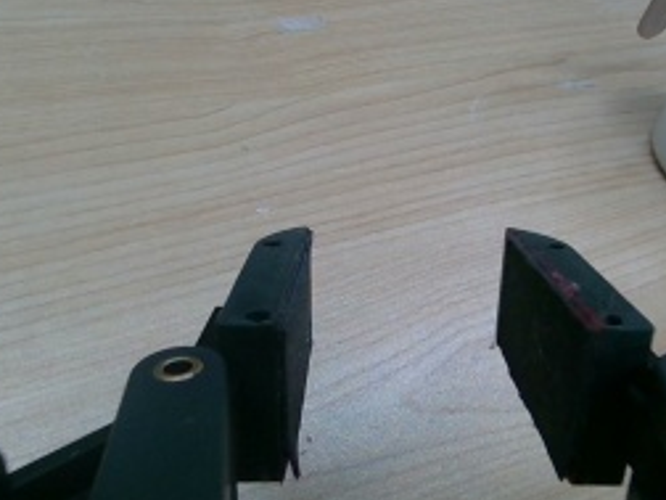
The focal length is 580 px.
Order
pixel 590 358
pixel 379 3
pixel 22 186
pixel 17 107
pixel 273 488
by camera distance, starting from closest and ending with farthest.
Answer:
pixel 590 358 < pixel 273 488 < pixel 22 186 < pixel 17 107 < pixel 379 3

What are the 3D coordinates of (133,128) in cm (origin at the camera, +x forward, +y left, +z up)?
(20.0, 6.9, 4.2)

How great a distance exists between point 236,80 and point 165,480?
19.6 cm

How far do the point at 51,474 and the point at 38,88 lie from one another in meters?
0.19

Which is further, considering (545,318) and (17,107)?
(17,107)

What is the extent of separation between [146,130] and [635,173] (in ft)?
0.58

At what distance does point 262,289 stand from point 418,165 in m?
0.13

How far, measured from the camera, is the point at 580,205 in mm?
191

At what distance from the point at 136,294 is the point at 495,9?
23.5 centimetres

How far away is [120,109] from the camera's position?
0.21m

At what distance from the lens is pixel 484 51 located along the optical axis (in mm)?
257

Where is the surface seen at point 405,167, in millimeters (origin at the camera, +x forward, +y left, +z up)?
(197, -25, 28)

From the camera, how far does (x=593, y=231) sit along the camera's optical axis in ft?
0.60

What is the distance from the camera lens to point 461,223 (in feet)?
0.59

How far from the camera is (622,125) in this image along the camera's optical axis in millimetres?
227

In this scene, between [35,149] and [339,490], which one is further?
[35,149]

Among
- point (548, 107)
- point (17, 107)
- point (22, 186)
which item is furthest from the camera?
point (548, 107)

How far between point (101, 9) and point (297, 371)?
0.23m

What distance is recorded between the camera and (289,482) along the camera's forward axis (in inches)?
4.87

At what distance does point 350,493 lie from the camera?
0.402ft

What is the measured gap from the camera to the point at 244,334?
7.2 centimetres

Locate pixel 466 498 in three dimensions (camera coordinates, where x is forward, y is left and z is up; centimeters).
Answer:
(12.4, -2.9, -5.4)

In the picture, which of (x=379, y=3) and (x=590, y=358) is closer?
(x=590, y=358)
